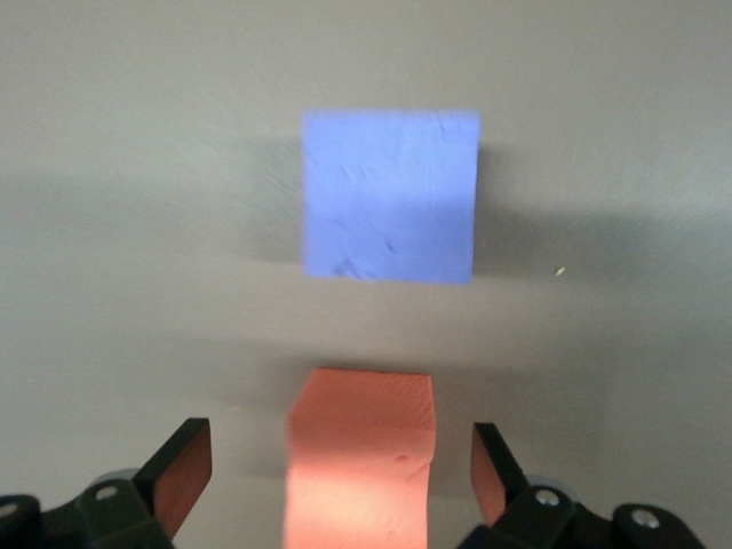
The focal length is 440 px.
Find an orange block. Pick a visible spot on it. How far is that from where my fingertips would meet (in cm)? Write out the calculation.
Where the fingertips would meet: pixel (341, 446), depth: about 16.4 cm
Orange block: pixel (360, 459), depth: about 18.1 cm
Forward = object depth - fingertip depth = 18.1 - 16.4 = 1.7 cm
Right of the fingertips: about 0.7 cm
Down from the fingertips: about 1.1 cm
Total distance = sqrt(forward^2 + right^2 + down^2) = sqrt(1.7^2 + 0.7^2 + 1.1^2) = 2.1 cm
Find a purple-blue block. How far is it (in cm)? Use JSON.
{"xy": [389, 195], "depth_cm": 16.1}
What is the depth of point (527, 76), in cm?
20.2
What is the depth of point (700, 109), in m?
0.198
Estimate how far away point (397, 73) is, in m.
0.207
